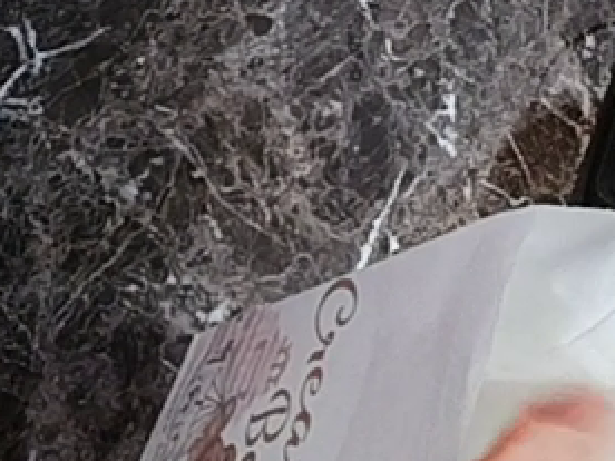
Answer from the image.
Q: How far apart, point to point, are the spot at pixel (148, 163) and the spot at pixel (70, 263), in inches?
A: Straight line: 2.7 in.
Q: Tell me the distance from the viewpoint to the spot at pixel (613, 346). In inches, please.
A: The camera is 7.8 in from the spot at pixel (613, 346).
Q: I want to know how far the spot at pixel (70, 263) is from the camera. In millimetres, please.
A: 379 mm or so.
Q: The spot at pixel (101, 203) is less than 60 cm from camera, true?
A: Yes
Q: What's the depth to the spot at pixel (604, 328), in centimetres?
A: Approximately 19.3 cm.
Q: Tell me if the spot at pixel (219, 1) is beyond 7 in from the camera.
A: Yes
